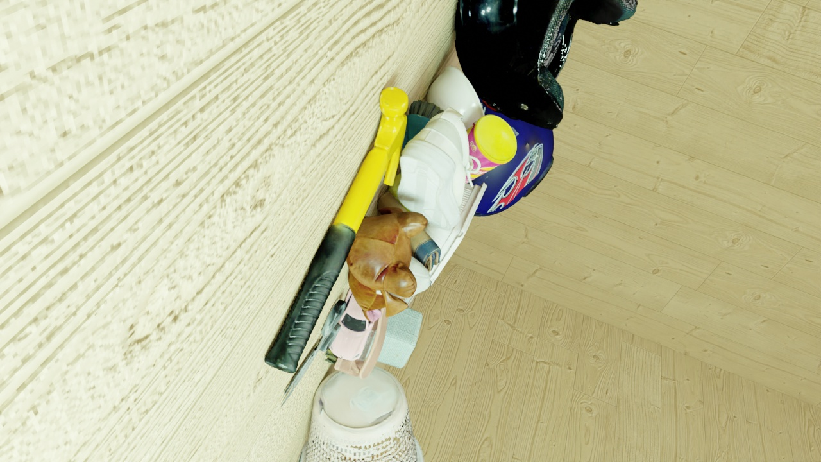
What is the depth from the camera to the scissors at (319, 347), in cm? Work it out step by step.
Edges: (343, 300), (283, 405)
Physical span across the view ≈ 16.2 cm
Apparent span = √((343 - 283)² + (405 - 300)²) = 121 px
Focal length ≈ 590 px
Depth = focal length × physical span / apparent span = 590 × 16.2 / 121 = 79.0 cm
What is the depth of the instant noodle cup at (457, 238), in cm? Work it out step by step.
Edges: (484, 184), (430, 284)
Physical span across the view ≈ 19.0 cm
Apparent span = √((484 - 430)² + (284 - 184)²) = 114 px
Depth = focal length × physical span / apparent span = 590 × 19.0 / 114 = 98.3 cm
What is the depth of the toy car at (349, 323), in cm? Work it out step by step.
Edges: (354, 296), (334, 354)
Physical span across the view ≈ 9.2 cm
Apparent span = √((354 - 334)² + (354 - 296)²) = 61 px
Depth = focal length × physical span / apparent span = 590 × 9.2 / 61 = 89.0 cm
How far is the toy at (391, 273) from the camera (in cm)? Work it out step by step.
Edges: (388, 213), (370, 322)
Physical span across the view ≈ 14.7 cm
Apparent span = √((388 - 370)² + (322 - 213)²) = 110 px
Depth = focal length × physical span / apparent span = 590 × 14.7 / 110 = 78.8 cm
